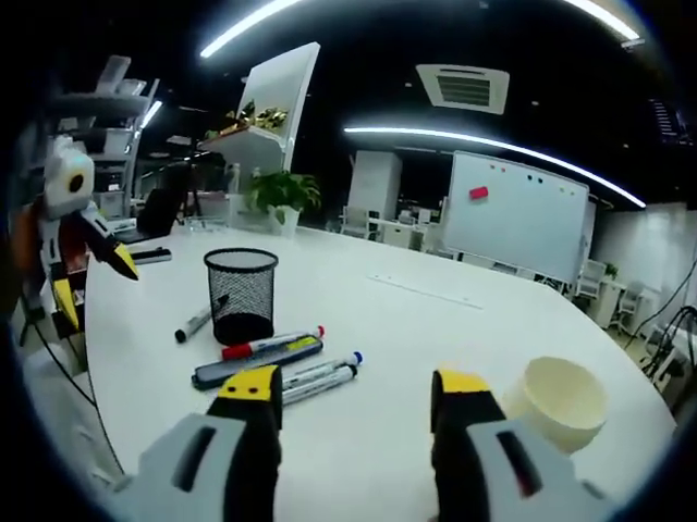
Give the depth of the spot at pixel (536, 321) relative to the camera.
40.8 cm

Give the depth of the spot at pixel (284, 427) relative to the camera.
13.9 cm

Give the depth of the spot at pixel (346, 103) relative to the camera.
294.3 cm

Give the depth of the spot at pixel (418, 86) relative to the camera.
213.2 cm

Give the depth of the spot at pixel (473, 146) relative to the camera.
368.8 cm

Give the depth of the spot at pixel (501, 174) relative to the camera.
103.0 cm

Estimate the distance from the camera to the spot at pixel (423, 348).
28.8 cm

